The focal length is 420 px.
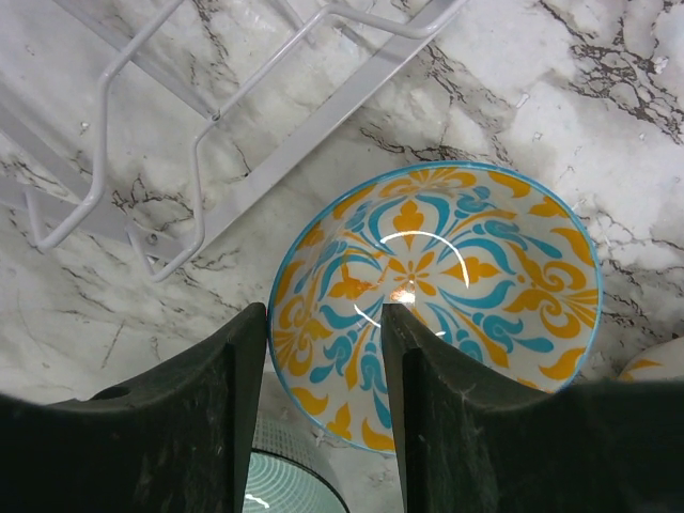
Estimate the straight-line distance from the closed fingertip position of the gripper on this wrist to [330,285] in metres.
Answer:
0.035

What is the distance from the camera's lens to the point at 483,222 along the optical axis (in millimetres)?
173

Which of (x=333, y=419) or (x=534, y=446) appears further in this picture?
(x=333, y=419)

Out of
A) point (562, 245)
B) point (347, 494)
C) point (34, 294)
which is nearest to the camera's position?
point (562, 245)

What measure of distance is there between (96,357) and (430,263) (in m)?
0.170

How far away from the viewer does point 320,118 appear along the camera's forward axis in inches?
6.81

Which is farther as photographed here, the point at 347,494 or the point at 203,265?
the point at 347,494

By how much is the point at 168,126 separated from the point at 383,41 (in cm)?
9.3

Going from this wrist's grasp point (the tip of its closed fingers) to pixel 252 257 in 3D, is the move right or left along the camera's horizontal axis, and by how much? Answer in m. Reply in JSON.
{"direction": "left", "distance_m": 0.035}

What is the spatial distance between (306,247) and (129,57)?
10.0 cm

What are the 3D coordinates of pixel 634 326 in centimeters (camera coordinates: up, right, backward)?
(-3.6, 15.5, -22.2)

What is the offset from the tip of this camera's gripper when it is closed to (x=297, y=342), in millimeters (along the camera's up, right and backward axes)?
(-14, -11, -11)

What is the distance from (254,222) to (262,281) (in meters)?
0.029

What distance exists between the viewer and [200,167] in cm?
17.8

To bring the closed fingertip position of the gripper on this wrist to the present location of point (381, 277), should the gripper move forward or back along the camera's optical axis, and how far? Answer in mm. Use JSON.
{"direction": "forward", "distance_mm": 41}

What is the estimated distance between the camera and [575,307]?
0.158m

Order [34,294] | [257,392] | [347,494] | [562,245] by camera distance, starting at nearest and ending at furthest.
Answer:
[257,392], [562,245], [34,294], [347,494]

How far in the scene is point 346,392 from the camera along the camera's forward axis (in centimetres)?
17.6

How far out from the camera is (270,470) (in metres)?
0.192

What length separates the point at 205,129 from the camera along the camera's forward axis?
173 mm

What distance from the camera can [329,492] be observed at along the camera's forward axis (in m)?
0.174

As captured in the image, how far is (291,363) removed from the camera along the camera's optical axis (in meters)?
0.156

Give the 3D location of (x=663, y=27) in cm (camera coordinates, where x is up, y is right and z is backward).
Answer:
(9.4, 13.0, -17.0)

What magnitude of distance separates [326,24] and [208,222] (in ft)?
0.312

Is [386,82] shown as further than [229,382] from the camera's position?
Yes

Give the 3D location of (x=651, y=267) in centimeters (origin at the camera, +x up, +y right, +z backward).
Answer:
(-0.5, 15.5, -20.9)

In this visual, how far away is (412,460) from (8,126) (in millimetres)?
194
